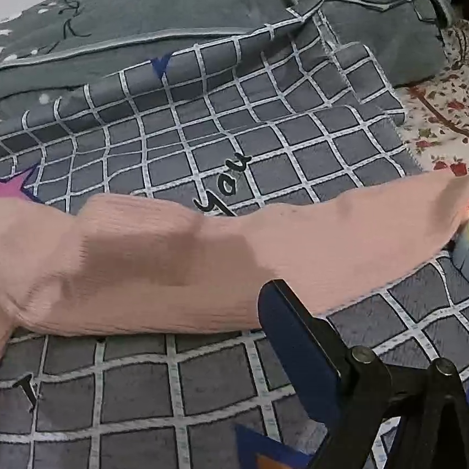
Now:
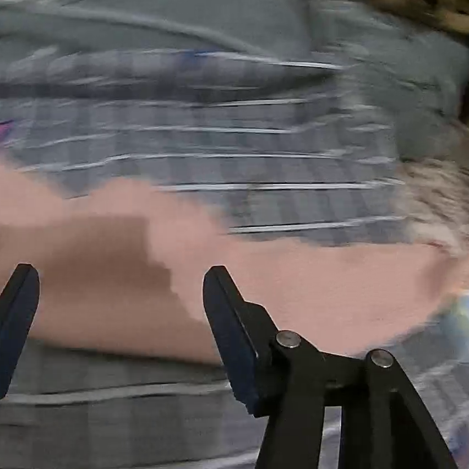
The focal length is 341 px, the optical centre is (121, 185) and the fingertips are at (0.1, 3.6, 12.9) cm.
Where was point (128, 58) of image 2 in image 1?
[114, 80]
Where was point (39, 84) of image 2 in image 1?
[48, 127]
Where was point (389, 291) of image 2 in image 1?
[402, 227]
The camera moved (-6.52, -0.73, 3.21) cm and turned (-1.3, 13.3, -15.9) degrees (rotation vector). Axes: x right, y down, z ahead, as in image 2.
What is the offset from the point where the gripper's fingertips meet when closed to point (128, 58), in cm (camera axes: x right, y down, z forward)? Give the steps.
Same point in image 1: (114, 80)
Lens distortion: small
With the camera's turn undone = (114, 80) rotated by (1.3, -13.3, 15.9) degrees = (65, 60)
Parallax in x = 65 - 128 = -63 px
Pixels from centre = 65 - 121 = -56 px
Depth = (focal length * move right - pixels from centre * move ahead) / parallax = (341 * (-6.52) - (-56) * 3.21) / (-63) = (-2223.32 - (-179.76)) / (-63) = -2043.56 / (-63) = 32.4 cm
Right of the camera ≈ 0.7 cm
Down from the camera ≈ -12.8 cm
From the fingertips = (right, down, depth) - fingertips = (0.7, -12.8, 32.4) - (0.1, 3.6, 12.9) = (0.6, -16.4, 19.5) cm
Is that point where the fingertips would close? no
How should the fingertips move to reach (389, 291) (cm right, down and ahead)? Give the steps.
Same point in image 1: (402, 227)
Lens distortion: too large to triangulate
Depth by eye ≈ 17.4 cm
Right of the camera ≈ 18.7 cm
Down from the camera ≈ 7.4 cm
From the fingertips = (right, down, depth) - fingertips = (18.7, 7.4, 17.4) - (0.1, 3.6, 12.9) = (18.6, 3.8, 4.5) cm
Is that point where the fingertips would close? no
